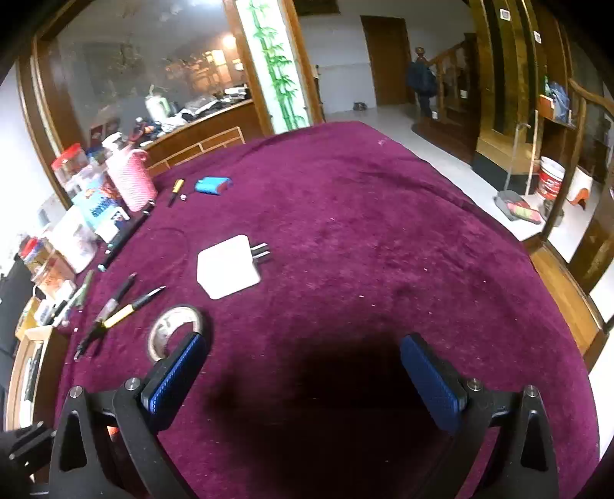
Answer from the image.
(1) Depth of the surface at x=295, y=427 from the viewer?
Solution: Approx. 11.5 centimeters.
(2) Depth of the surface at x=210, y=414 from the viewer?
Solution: Approx. 12.7 centimeters.
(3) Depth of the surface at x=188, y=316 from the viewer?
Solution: Approx. 17.4 centimeters.
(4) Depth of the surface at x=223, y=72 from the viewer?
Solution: Approx. 86.3 centimeters.
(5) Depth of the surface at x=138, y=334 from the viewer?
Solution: Approx. 18.7 centimeters.
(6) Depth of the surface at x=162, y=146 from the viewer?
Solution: Approx. 90.4 centimeters.
